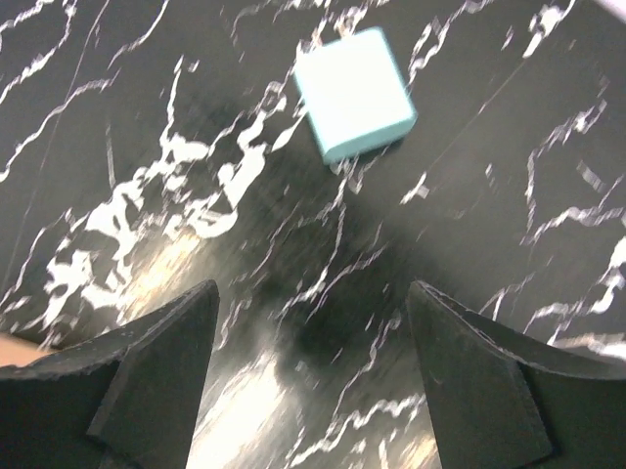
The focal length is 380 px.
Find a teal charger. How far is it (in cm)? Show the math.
Position in the image: (348, 78)
Endpoints: (334, 41), (374, 148)
Apparent span = √((374 - 334)² + (148 - 41)²) = 114 px
True span ≈ 4.9 cm
Distance from the camera = focal length · true span / apparent span = 380 · 4.9 / 114 = 16.3 cm
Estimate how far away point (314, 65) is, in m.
0.164
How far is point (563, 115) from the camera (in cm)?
18.4
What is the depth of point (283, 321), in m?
0.182
